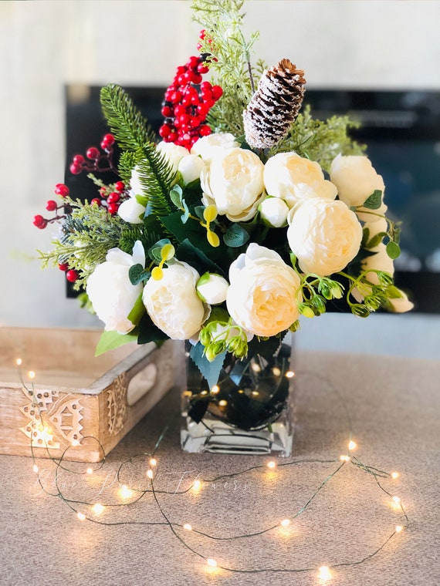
[request] What's the camera depth reading for the string of fairy lights located at x=198, y=485? (Unit: centimetres)
[reply] 88.0 centimeters
[request] Where along the depth axis is the square glass vase located at x=240, y=406, counting from the camera? (Unit: centimetres)
[reply] 93.9 centimeters
[request] whether pixel x=219, y=420 is farther from the viewer than the cream rose flower located at x=262, y=292
[reply] Yes
[request] Work out how far pixel x=9, y=490 is from the camera's viewpoint. (Unit: centimetres)
[reply] 86.2 centimeters
[request] need distance the string of fairy lights located at x=198, y=485 to the cream rose flower located at x=262, y=292
(Unit: centimetres)
[reply] 23.3 centimeters
[request] How far off is pixel x=405, y=448 from whoever took this picture? (Unit: centimetres)
[reply] 98.0 centimeters
[request] How much distance separates the camera from the red berry cluster located at x=188, y=103? (Unit: centimetres)
[reply] 88.8 centimeters
